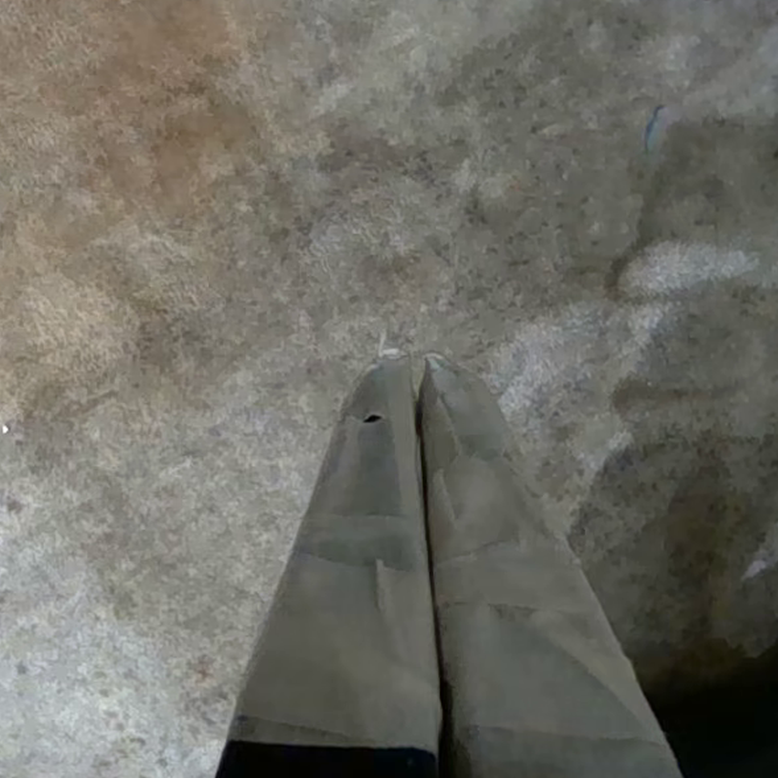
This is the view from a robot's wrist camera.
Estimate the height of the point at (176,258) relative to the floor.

0.0 inches

